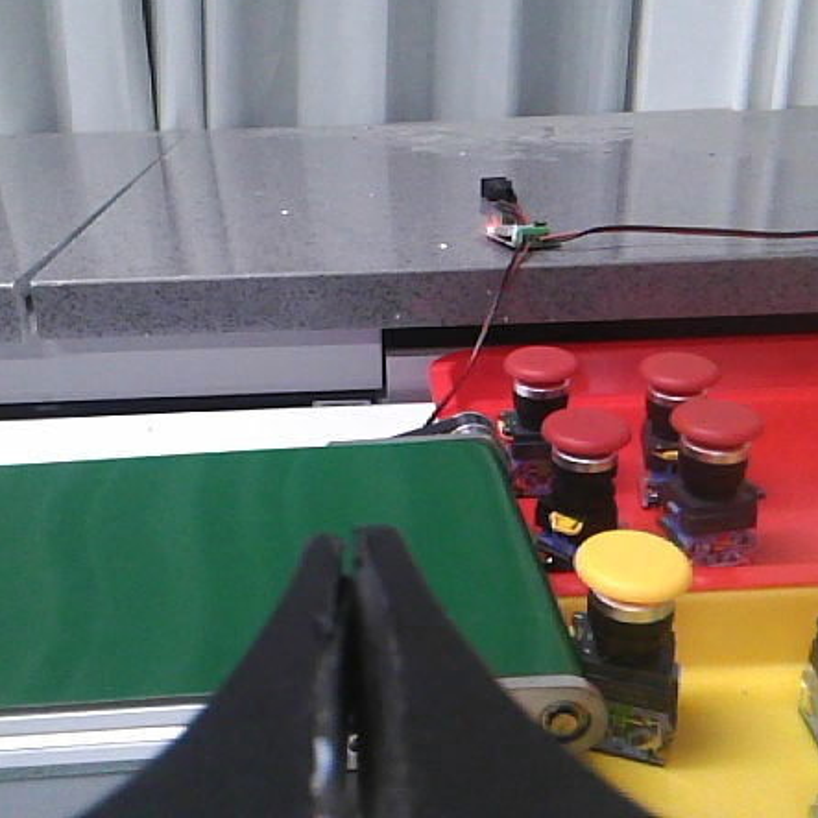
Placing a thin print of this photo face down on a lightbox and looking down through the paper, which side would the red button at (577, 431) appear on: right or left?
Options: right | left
left
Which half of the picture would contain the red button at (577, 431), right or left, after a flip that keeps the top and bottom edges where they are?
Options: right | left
left
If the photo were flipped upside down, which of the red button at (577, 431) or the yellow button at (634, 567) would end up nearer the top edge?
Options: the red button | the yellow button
the yellow button
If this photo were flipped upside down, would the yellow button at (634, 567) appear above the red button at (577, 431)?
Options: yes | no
yes
